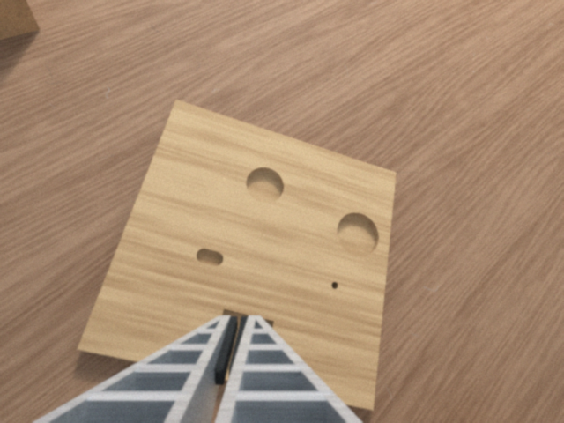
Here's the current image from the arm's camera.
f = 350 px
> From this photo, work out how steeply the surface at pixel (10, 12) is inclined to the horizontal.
approx. 90 deg
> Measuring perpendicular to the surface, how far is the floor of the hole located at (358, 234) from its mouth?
approx. 0.005 m
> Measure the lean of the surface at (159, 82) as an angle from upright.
approx. 90 deg
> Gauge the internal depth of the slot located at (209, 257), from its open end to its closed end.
approx. 0.004 m
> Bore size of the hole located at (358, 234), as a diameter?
approx. 0.028 m
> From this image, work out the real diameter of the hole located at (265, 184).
approx. 0.023 m
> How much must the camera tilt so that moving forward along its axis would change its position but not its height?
approx. 66 deg
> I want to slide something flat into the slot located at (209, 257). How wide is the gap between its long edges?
approx. 0.008 m
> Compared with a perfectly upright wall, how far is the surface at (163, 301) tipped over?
approx. 90 deg
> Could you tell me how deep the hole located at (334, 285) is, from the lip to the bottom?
approx. 0.006 m
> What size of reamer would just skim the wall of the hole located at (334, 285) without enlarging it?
approx. 0.004 m
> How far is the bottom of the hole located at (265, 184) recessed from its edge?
approx. 0.005 m
